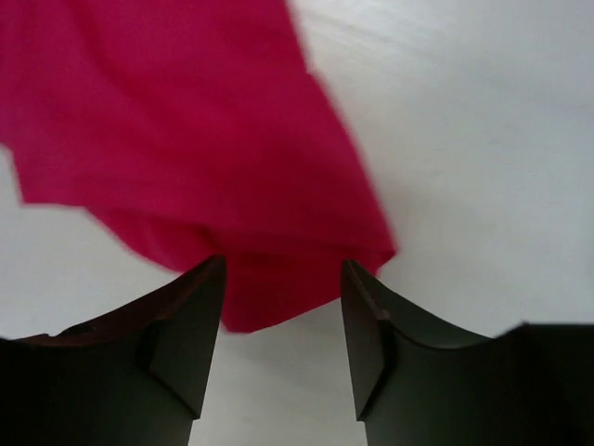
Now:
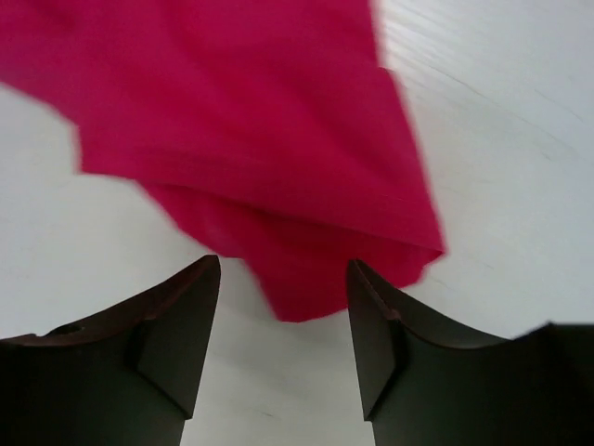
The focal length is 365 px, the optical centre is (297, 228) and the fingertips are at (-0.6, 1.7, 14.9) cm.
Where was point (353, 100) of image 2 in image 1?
[281, 108]
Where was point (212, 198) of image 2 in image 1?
[157, 219]
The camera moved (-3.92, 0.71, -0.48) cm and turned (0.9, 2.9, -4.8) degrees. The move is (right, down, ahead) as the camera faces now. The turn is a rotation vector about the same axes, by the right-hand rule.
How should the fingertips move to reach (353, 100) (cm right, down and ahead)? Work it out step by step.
Same point in image 1: (281, 108)
Lens distortion: small
Without the rotation = (281, 108) rotated by (-0.9, -2.9, 4.8) degrees = (272, 112)
Disparity in x = 272 − 353 = -81 px
Pixels from centre = 272 − 297 = -25 px
Depth = (focal length × move right − pixels from centre × move ahead) ÷ disparity = (365 × (-3.92) − (-25) × (-0.48)) ÷ (-81) = (-1430.8 − 12) ÷ (-81) = -1442.8 ÷ (-81) = 17.8 cm
Right of the camera = (x − centre x) × depth ÷ focal length = (353 − 297) × 17.8 ÷ 365 = 2.7 cm
Down from the camera = (y − centre y) × depth ÷ focal length = (100 − 228) × 17.8 ÷ 365 = -6.2 cm
Offset = (right, down, depth) − fingertips = (2.7, -6.2, 17.8) − (-0.6, 1.7, 14.9) = (3.3, -7.9, 2.9) cm
Between the fingers? no
